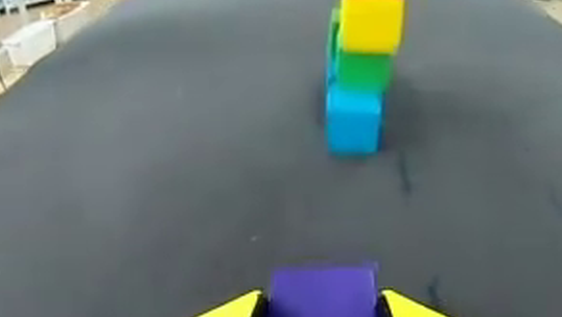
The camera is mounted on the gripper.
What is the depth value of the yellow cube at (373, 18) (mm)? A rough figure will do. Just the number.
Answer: 211
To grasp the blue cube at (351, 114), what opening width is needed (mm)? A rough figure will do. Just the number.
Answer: 31
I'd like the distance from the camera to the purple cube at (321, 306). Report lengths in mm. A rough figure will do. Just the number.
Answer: 101
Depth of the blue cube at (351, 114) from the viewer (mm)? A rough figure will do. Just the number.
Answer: 229
